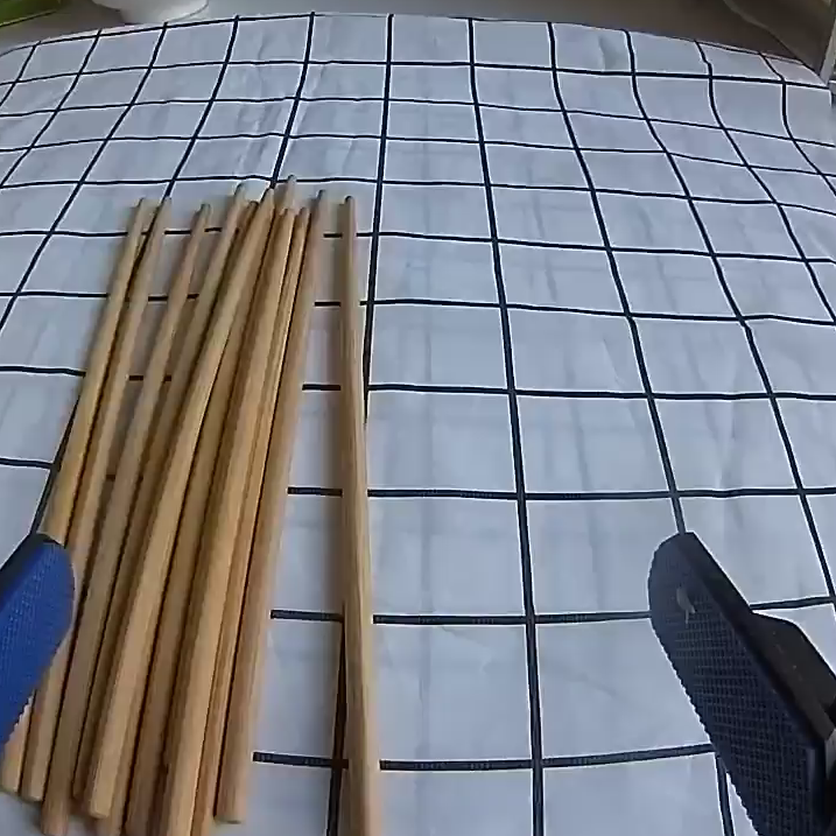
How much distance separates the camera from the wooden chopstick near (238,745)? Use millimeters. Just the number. 148
